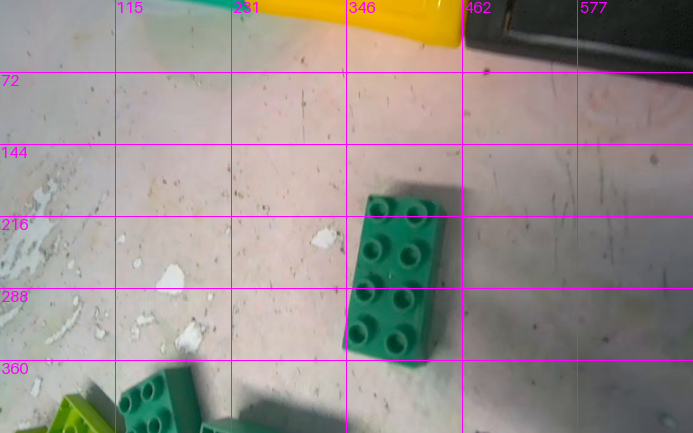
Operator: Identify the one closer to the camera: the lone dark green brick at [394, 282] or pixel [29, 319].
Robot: the lone dark green brick at [394, 282]
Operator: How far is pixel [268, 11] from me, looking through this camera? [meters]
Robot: 0.219 m
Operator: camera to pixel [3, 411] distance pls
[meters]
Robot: 0.273 m
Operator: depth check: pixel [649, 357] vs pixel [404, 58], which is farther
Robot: pixel [404, 58]
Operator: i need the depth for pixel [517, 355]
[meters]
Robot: 0.168 m
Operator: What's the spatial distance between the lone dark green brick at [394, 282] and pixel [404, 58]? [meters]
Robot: 0.111 m
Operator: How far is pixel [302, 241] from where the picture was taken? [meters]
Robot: 0.215 m
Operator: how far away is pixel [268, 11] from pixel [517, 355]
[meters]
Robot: 0.194 m
